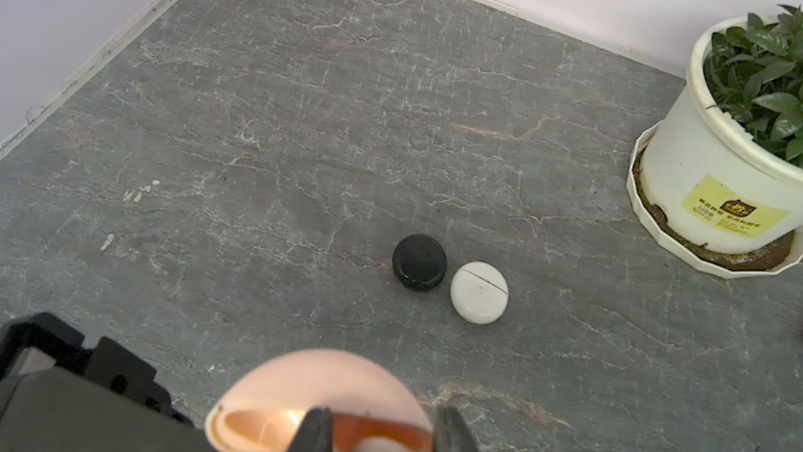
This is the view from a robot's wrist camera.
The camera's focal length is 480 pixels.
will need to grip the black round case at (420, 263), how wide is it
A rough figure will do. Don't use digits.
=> Fifty millimetres
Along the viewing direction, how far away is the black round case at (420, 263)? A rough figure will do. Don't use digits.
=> Four hundred forty millimetres
